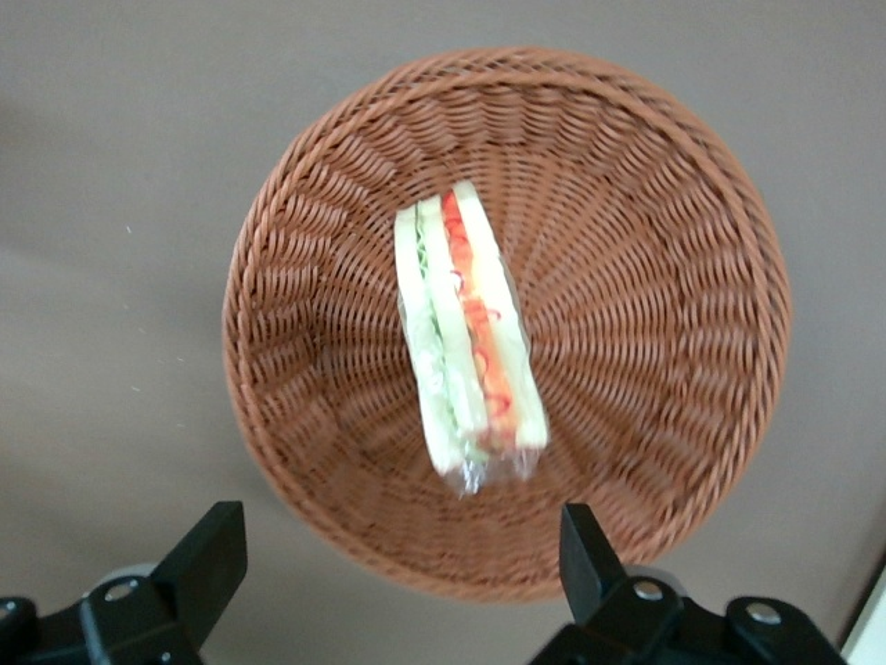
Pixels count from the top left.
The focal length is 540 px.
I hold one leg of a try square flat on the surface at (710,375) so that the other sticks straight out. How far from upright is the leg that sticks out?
Approx. 66°.

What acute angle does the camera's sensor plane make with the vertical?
Approx. 80°.

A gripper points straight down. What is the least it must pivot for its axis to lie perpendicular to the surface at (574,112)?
Approx. 59°.

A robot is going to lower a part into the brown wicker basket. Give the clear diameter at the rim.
Approx. 10.7 inches.

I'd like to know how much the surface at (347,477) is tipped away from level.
Approx. 59°.

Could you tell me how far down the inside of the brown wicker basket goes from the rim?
Approx. 1.7 inches.

